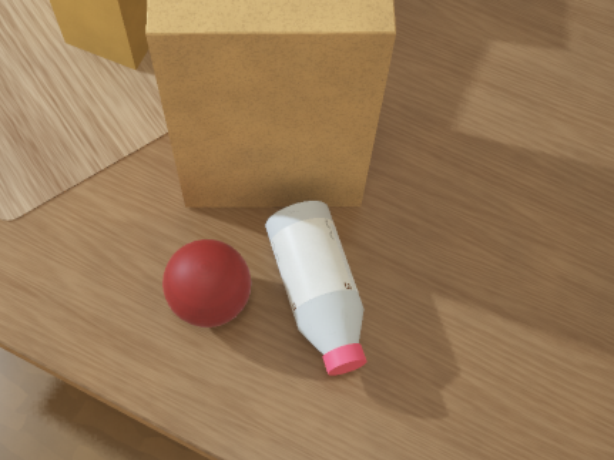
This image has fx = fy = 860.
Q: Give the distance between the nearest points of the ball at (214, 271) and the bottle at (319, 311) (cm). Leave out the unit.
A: 2.3
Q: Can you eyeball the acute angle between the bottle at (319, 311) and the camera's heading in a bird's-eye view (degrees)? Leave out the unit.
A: 21
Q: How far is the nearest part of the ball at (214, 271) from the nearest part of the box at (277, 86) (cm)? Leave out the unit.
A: 4.6
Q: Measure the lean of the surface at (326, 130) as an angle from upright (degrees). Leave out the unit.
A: 0
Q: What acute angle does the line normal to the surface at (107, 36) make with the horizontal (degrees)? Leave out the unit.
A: 0
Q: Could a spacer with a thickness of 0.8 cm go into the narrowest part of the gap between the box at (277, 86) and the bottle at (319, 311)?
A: yes
